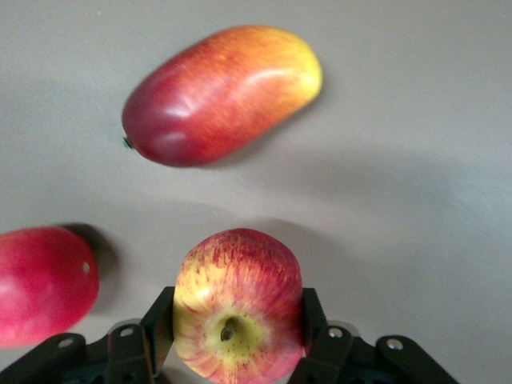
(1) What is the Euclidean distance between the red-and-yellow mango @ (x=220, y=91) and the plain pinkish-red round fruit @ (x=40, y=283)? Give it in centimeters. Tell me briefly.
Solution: Roughly 15.4 cm.
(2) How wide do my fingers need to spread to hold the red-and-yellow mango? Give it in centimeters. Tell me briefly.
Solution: Maybe 6.2 cm.
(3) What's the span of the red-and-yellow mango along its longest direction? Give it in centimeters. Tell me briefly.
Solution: About 11.5 cm, I think.
